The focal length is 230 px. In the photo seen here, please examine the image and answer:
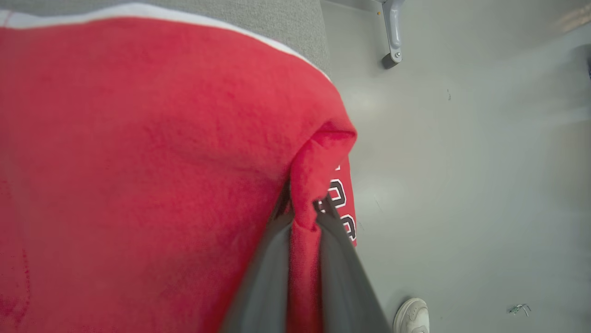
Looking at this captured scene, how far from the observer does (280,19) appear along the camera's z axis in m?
0.23

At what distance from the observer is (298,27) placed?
0.770 feet
